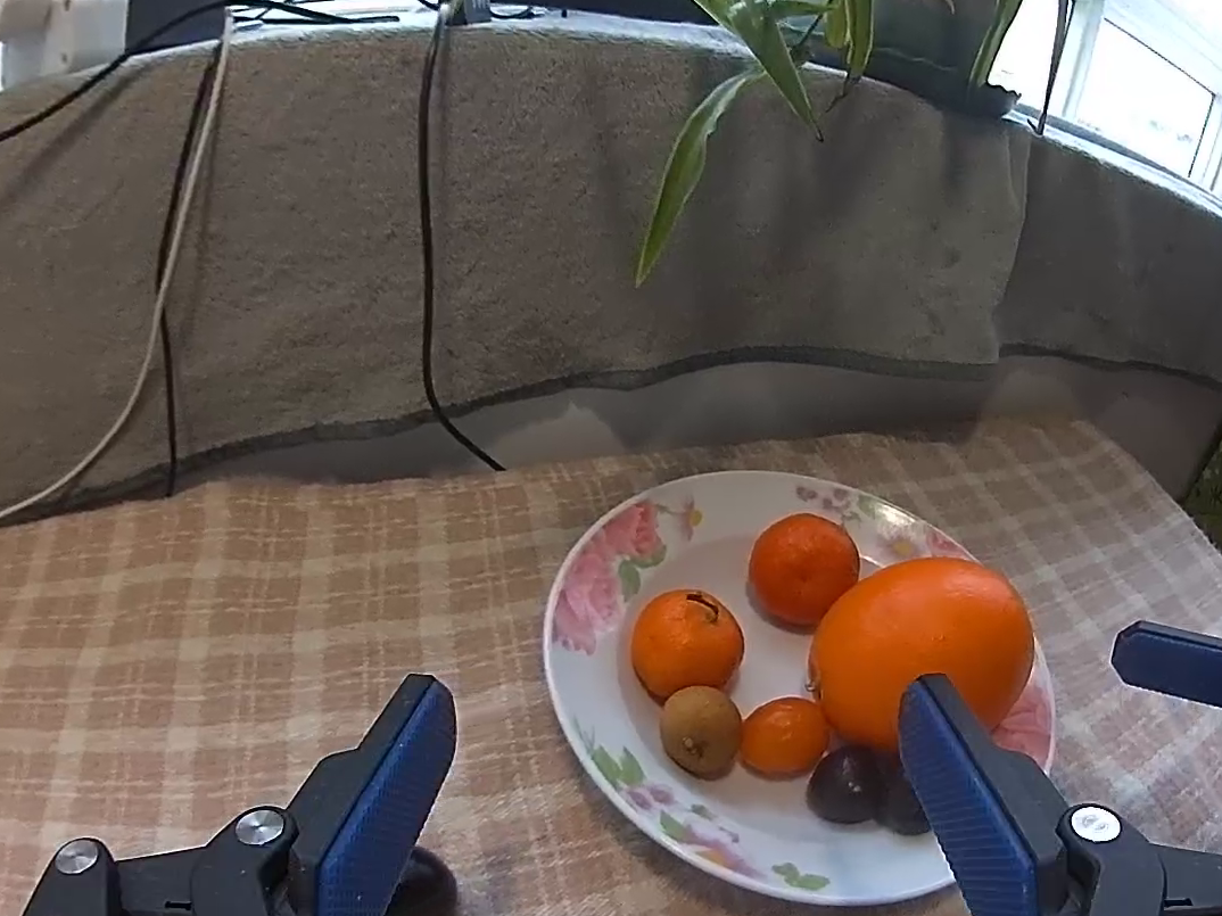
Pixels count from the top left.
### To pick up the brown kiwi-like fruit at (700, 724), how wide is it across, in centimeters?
around 2.4cm

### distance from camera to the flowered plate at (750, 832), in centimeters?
around 18.1cm

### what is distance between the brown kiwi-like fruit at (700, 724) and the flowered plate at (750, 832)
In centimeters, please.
around 3.5cm

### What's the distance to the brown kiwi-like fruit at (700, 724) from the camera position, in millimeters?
around 198mm

